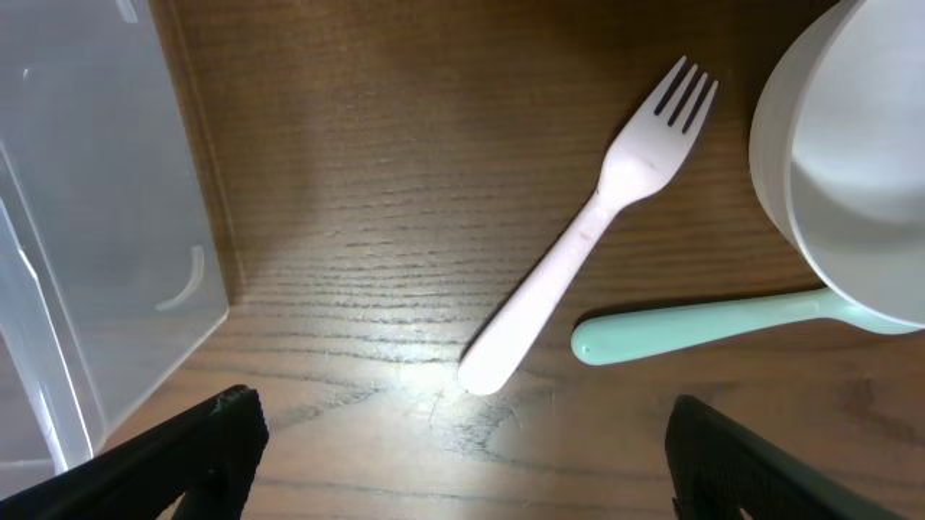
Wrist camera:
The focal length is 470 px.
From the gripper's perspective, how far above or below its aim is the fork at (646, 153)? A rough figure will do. 0.03 m up
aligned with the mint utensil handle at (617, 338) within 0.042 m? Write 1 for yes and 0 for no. 0
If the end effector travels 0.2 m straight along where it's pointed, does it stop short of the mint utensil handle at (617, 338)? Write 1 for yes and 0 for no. 0
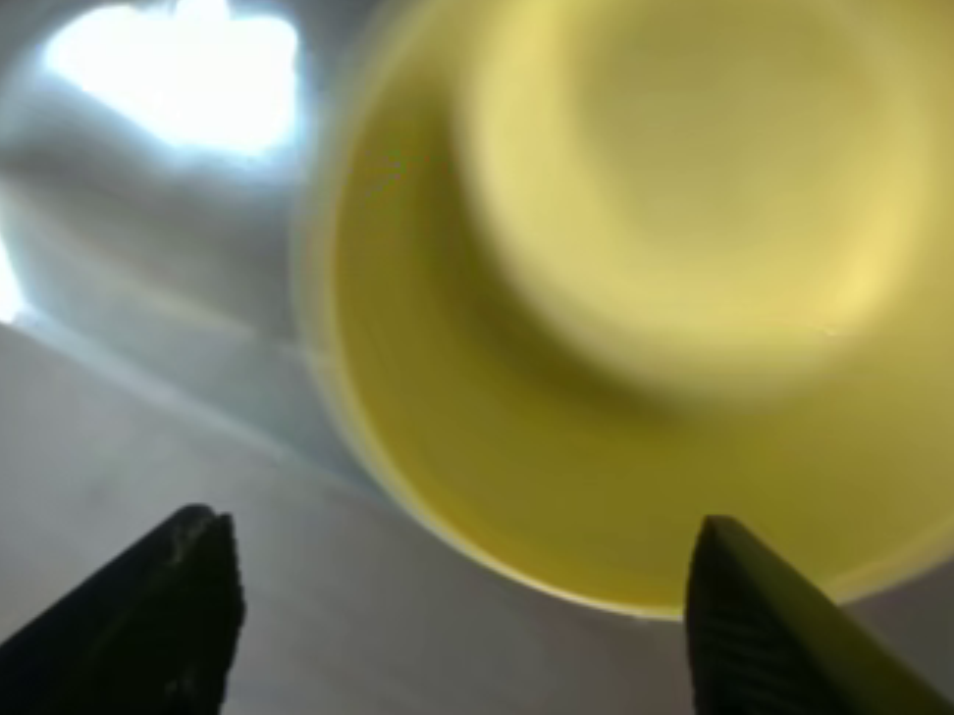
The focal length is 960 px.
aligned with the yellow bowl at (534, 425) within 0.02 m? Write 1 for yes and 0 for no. 0
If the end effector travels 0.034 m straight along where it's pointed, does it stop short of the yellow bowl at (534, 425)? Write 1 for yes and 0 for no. 1
